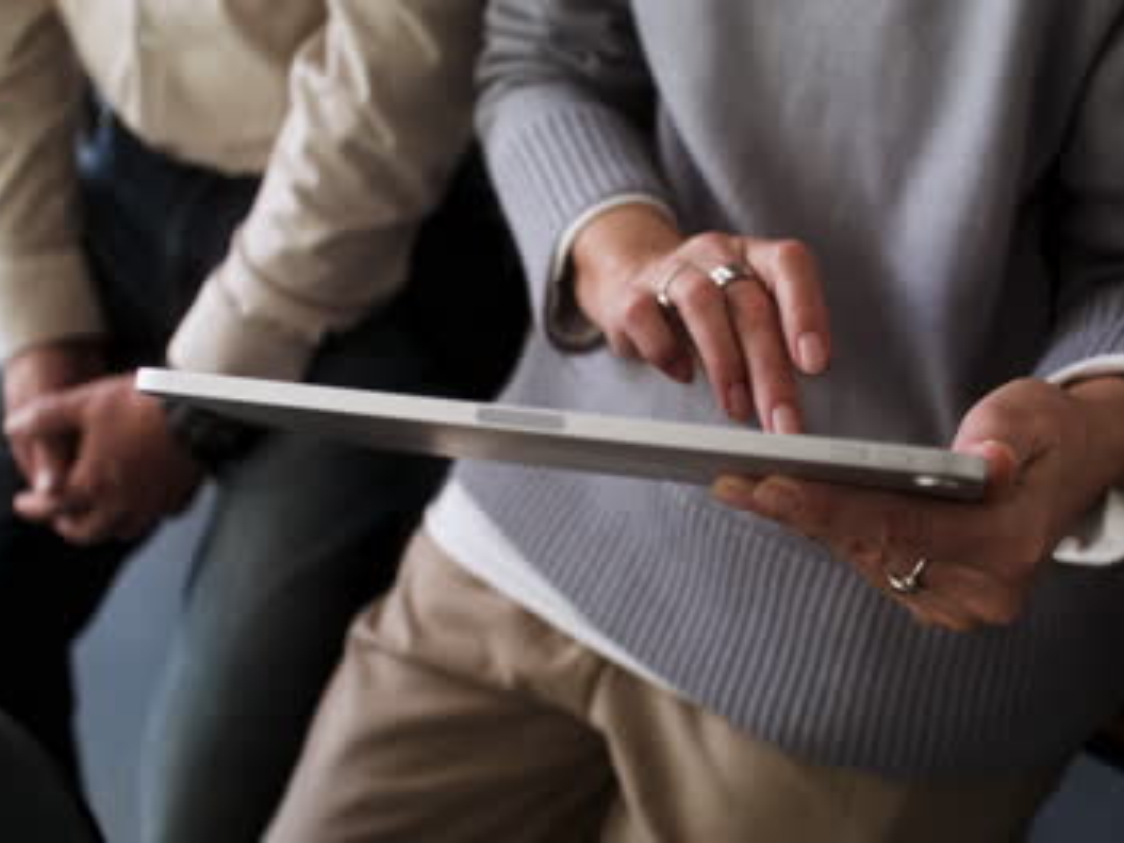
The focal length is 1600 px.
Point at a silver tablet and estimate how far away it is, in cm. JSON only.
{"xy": [566, 439], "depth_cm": 50.1}
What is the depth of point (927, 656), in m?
0.723
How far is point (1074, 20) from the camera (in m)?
0.646
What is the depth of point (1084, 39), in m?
0.645
